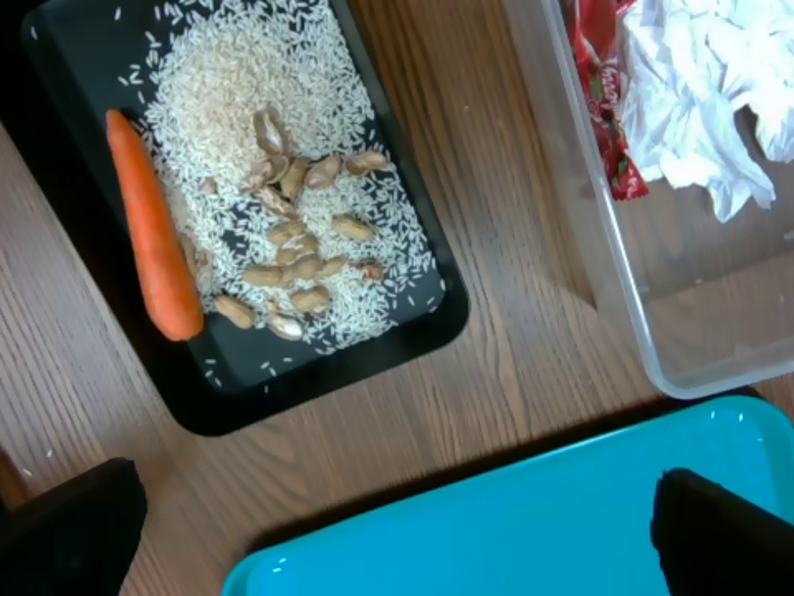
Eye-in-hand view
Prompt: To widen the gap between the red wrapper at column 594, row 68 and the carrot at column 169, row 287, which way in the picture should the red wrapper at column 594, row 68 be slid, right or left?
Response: Right.

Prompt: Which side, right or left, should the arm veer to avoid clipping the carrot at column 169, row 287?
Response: Right.

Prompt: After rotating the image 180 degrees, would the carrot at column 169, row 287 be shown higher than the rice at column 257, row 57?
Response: Yes.

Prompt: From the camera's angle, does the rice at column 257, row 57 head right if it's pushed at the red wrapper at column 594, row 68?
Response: Yes.

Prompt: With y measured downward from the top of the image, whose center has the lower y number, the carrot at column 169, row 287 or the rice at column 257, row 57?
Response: The rice.

